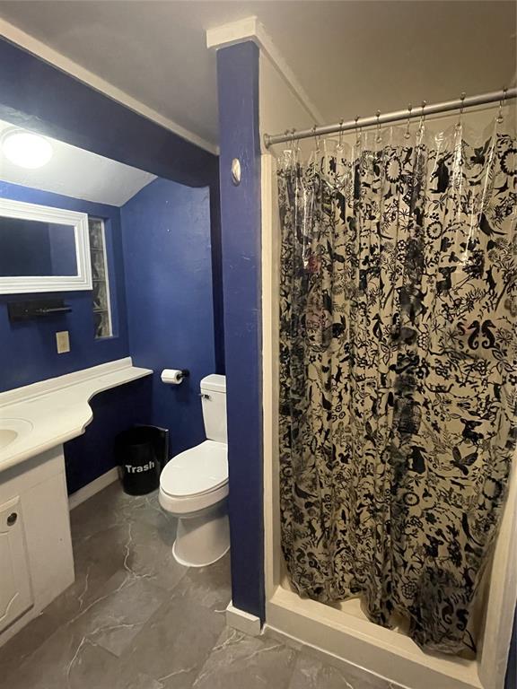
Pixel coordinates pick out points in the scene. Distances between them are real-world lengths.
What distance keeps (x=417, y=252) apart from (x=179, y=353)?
174 centimetres

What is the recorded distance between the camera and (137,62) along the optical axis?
1.33m

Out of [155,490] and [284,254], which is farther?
[155,490]

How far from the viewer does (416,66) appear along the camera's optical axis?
4.69 ft

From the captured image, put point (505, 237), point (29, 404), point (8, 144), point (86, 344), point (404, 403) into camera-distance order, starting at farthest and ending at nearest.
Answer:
point (86, 344)
point (29, 404)
point (8, 144)
point (404, 403)
point (505, 237)

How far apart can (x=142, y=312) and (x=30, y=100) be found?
1.43 metres

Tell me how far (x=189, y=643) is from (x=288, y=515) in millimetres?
669

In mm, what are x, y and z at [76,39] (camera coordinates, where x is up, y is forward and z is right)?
(1033, 1222, -614)

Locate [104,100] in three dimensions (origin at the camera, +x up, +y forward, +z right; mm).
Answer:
(999, 1477, -629)

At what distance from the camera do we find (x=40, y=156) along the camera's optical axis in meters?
1.74

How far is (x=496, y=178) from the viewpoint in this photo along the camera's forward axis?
994 mm

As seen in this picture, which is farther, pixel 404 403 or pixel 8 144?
pixel 8 144

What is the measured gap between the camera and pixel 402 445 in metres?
1.21

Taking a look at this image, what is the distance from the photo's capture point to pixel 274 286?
130cm

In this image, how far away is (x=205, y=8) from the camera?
108 centimetres

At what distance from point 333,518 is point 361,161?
128cm

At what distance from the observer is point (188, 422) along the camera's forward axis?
2.53 metres

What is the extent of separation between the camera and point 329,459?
1.36 metres

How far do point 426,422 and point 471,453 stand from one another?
156 millimetres

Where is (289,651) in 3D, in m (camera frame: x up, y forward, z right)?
(-1.24, 1.45, 0.12)

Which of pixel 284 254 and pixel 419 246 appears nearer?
pixel 419 246

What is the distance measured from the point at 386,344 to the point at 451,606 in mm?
919

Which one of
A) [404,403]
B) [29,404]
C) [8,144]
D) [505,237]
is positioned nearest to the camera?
[505,237]
